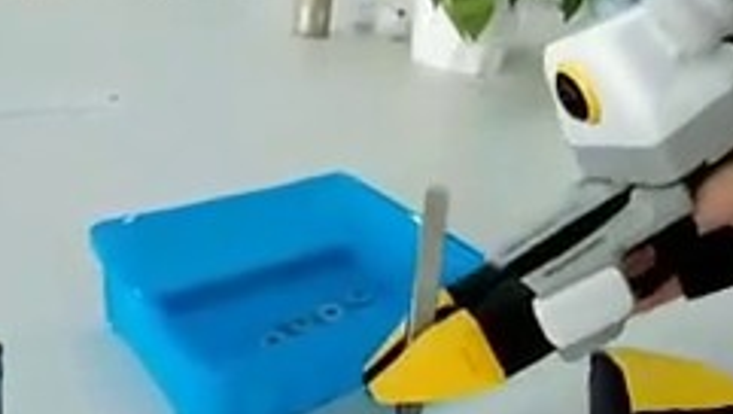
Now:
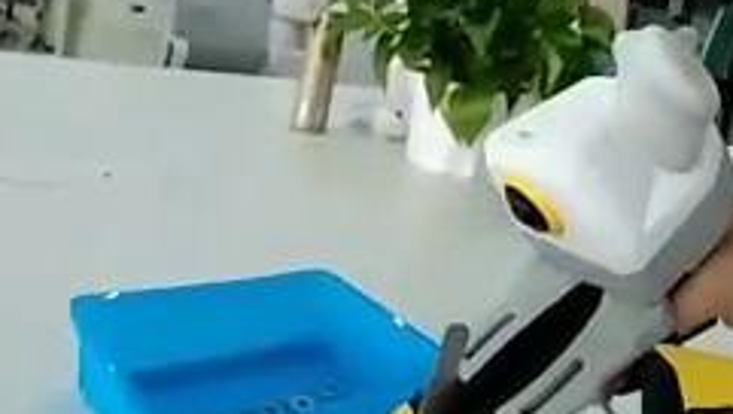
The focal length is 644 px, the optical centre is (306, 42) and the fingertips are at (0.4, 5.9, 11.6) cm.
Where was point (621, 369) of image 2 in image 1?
[643, 238]
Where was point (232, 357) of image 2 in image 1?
[258, 270]
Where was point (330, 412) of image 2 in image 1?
[359, 318]
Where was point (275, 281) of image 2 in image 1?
[293, 189]
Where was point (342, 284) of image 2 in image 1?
[361, 187]
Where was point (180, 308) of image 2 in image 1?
[201, 225]
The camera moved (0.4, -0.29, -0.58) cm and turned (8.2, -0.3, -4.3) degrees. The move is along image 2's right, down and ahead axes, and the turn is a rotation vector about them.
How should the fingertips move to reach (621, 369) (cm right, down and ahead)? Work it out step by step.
Same point in image 1: (643, 238)
Lens distortion: too large to triangulate
Depth by eye: about 16.7 cm
Right of the camera: about 10.0 cm
Down from the camera: about 10.4 cm
Offset = (right, down, depth) - fingertips = (10.0, 10.4, 16.7) - (0.4, 5.9, 11.6) = (9.6, 4.5, 5.1) cm
If I closed now, would that point be between the fingertips? no
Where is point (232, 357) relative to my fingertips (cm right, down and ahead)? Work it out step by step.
Same point in image 1: (258, 270)
Lens distortion: too large to triangulate
Depth by eye: about 33.8 cm
Right of the camera: about -4.3 cm
Down from the camera: about 18.2 cm
Offset = (right, down, depth) - fingertips = (-4.3, 18.2, 33.8) - (0.4, 5.9, 11.6) = (-4.7, 12.3, 22.2) cm
If I closed now, would that point be between the fingertips? no
